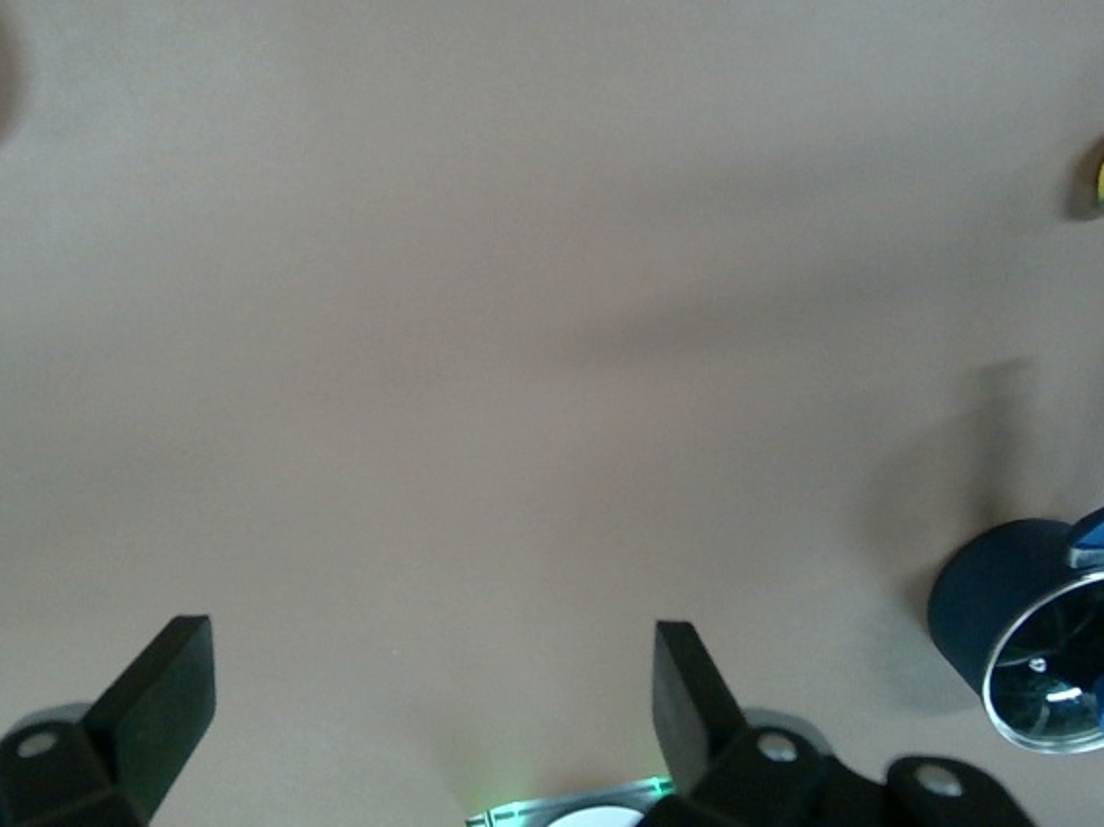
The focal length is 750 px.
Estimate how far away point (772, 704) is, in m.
0.672
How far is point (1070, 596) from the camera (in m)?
0.565
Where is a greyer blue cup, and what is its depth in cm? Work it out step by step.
Pixel: (1016, 605)
Endpoints: (1016, 522), (1016, 742)
Size in pixels = 742 − 522 = 220 px
Real size ≈ 16.9 cm
Depth = focal length × real size ÷ size in pixels = 750 × 16.9 ÷ 220 = 57.6 cm
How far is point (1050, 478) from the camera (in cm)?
60.9
